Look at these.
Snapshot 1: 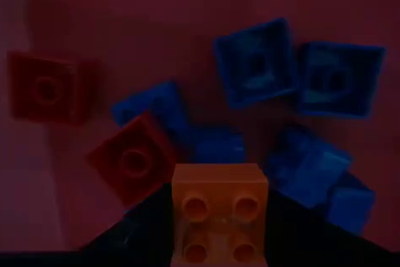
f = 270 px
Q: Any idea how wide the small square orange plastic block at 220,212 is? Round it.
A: 0.03 m
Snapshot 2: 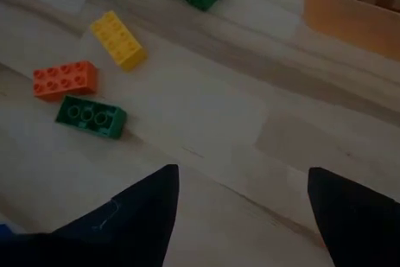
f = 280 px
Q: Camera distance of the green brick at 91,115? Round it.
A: 0.29 m
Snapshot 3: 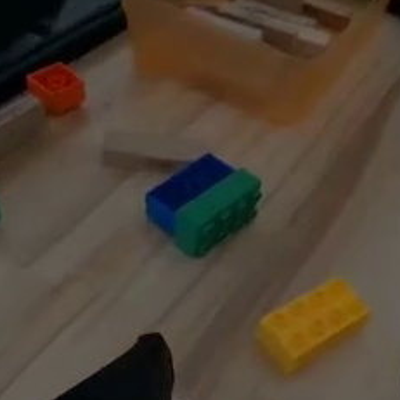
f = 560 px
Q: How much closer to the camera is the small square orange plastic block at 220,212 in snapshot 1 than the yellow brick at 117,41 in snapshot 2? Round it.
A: 0.21 m
